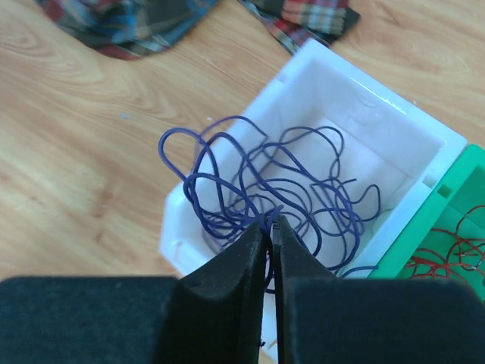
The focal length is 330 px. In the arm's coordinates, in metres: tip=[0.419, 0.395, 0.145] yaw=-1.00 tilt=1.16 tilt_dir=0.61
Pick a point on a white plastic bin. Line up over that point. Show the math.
White plastic bin: pixel (402, 149)
Going straight down, the gripper lands at: (290, 247)
Offset right in the picture ≈ 0.083 m
Offset up in the picture ≈ 0.063 m
Picture right, in the arm's axes = (cos(yaw), sin(yaw)) = (cos(-1.00), sin(-1.00)) = (0.540, -0.841)
Picture up, in the arm's axes = (-sin(yaw), cos(yaw)) = (0.841, 0.540)
Move = offset right × picture right + offset up × picture up = 0.083 × (0.540, -0.841) + 0.063 × (0.841, 0.540) = (0.098, -0.036) m
Target = tip + move = (0.419, 0.395) + (0.098, -0.036) = (0.517, 0.359) m
Length of the move = √(0.098² + (-0.036)²) = 0.104 m
Lined up before the move (within 0.02 m)? 0.104 ≥ 0.02, so no
